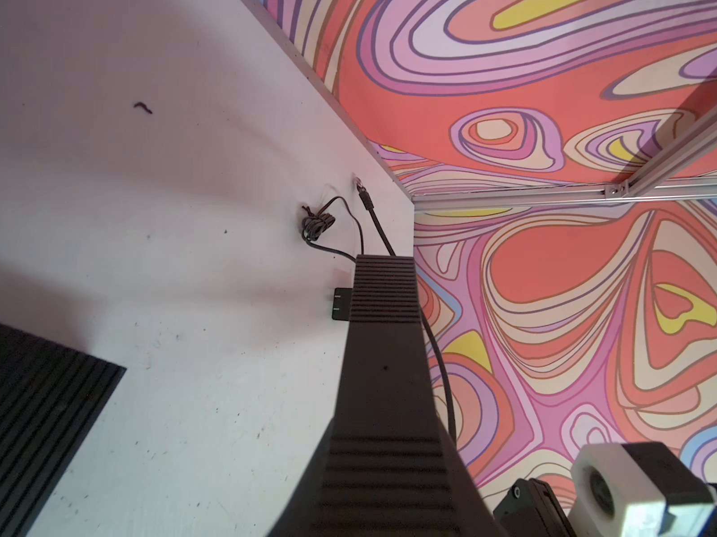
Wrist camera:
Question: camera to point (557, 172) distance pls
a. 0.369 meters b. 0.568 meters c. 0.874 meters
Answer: b. 0.568 meters

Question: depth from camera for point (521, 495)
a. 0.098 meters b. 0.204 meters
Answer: b. 0.204 meters

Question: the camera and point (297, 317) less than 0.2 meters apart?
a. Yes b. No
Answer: b. No

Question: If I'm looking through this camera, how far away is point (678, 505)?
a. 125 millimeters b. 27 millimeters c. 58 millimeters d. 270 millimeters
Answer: a. 125 millimeters

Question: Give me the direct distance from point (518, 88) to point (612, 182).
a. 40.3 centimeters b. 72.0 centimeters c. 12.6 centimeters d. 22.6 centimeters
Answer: a. 40.3 centimeters

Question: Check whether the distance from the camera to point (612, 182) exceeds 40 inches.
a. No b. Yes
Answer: a. No

